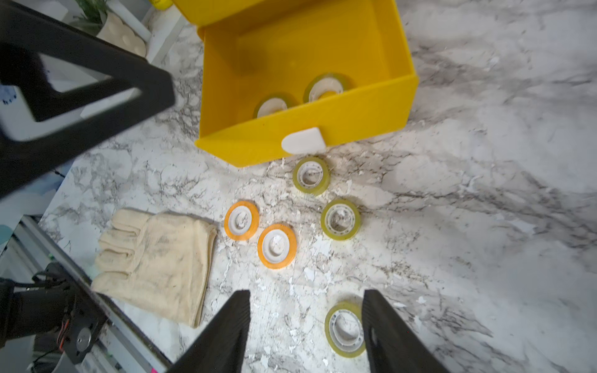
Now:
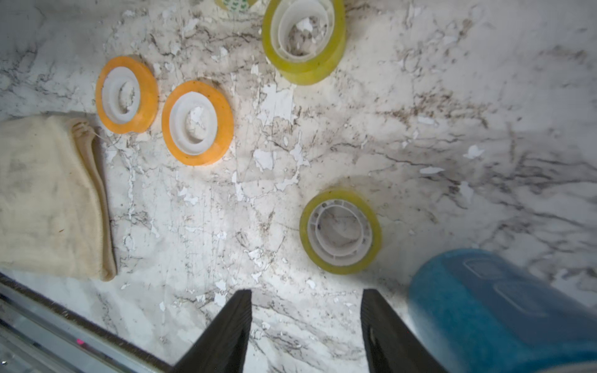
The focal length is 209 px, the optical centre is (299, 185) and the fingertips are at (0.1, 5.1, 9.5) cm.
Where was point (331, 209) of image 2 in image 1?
[343, 314]
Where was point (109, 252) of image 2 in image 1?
[200, 308]
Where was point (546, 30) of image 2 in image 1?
[452, 248]
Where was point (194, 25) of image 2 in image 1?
[286, 196]
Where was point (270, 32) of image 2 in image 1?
[325, 216]
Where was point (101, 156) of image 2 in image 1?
[215, 246]
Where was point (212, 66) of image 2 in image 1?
[291, 217]
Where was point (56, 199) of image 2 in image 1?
[178, 266]
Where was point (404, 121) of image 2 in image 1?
[386, 273]
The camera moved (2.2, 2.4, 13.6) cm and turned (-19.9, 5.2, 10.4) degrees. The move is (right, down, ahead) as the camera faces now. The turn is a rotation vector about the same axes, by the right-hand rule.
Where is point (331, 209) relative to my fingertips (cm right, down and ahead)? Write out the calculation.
Match in image 1: (343, 314)
Lens distortion: small, but non-square pixels can throw off triangulation
Estimated depth: about 13.4 cm
Right of the camera = (x - centre x) * depth / focal length = (331 - 299) * 13.4 / 209 = 2.1 cm
Down from the camera = (y - centre y) * depth / focal length = (209 - 185) * 13.4 / 209 = 1.5 cm
From the fingertips = (right, down, depth) - fingertips = (2.1, 1.5, 13.4) - (0.1, 5.1, 9.5) = (2.0, -3.6, 3.9) cm
Between the fingers? no
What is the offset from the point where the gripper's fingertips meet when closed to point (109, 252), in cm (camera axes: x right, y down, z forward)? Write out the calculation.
Match in image 1: (200, 308)
Lens distortion: small
Corrected for the turn = (200, 308) rotated by (19.9, -5.2, -10.4) degrees = (207, 242)
Parallax in x = 207 - 109 = 98 px
Pixels from centre = 207 - 299 = -92 px
Depth = (focal length * move right - pixels from centre * move ahead) / parallax = (209 * 2.2 - (-92) * 13.6) / 98 = (459.8 - (-1251.2)) / 98 = 1711 / 98 = 17.5 cm
Right of the camera: about -16.0 cm
Down from the camera: about 5.2 cm
From the fingertips = (right, down, depth) - fingertips = (-16.0, 5.2, 17.5) - (0.1, 5.1, 9.5) = (-16.1, 0.1, 8.0) cm
Between the fingers? no
